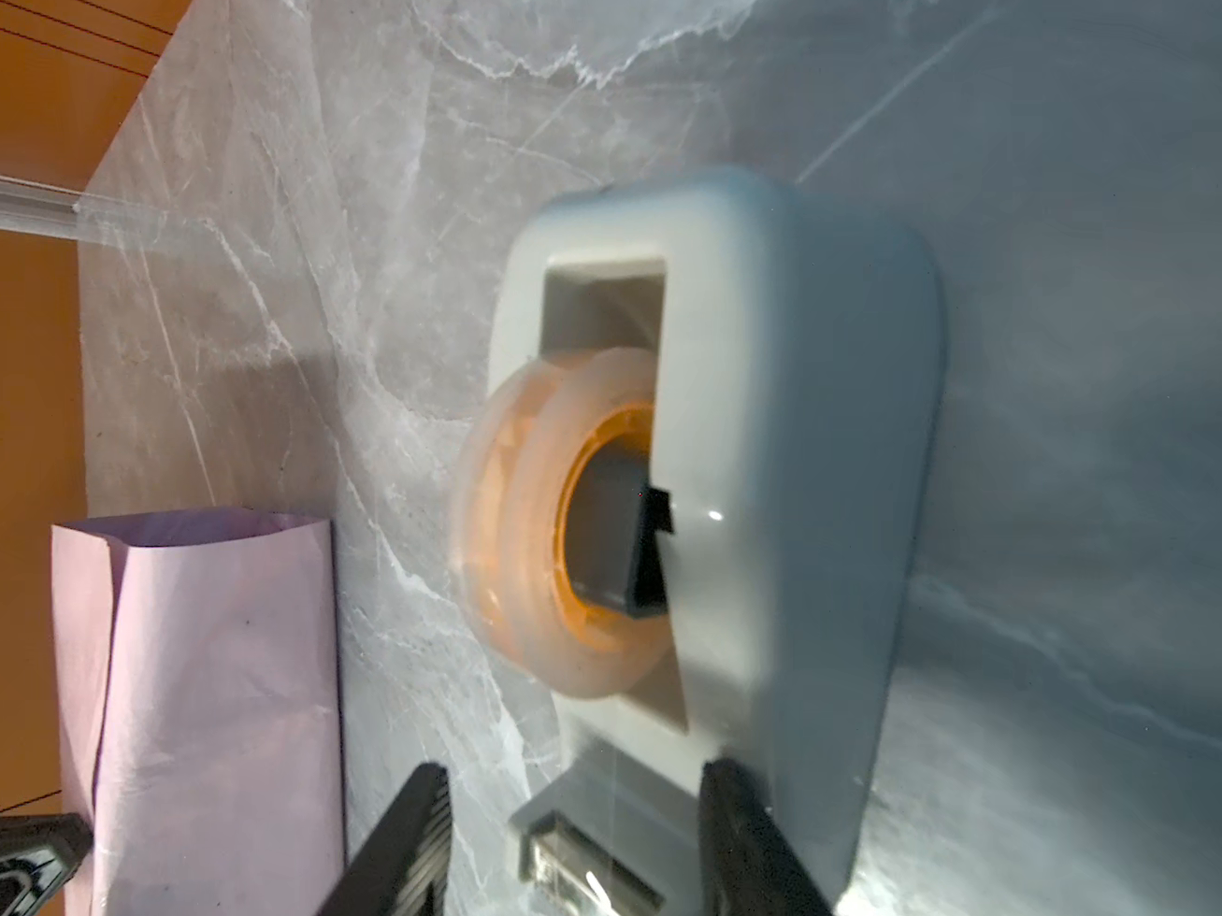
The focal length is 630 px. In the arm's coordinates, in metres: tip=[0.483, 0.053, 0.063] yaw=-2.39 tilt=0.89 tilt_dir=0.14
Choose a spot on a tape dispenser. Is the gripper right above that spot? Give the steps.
Tape dispenser: at (793, 475)
Spot straight below the gripper: (641, 752)
Offset right in the picture ~ 0.032 m
Offset up in the picture ~ 0.046 m
Picture right, in the arm's axes = (cos(yaw), sin(yaw)) = (cos(-2.39), sin(-2.39)) = (-0.731, -0.683)
Picture up, in the arm's axes = (-sin(yaw), cos(yaw)) = (0.683, -0.731)
Move = offset right * picture right + offset up * picture up = 0.032 * (-0.731, -0.683) + 0.046 * (0.683, -0.731) = (0.008, -0.055) m
Target = tip + move = (0.483, 0.053) + (0.008, -0.055) = (0.491, -0.002) m
Length of the move = sqrt(0.008**2 + (-0.055)**2) = 0.056 m
Lined up (within 0.02 m)? 0.056 >= 0.02, so no
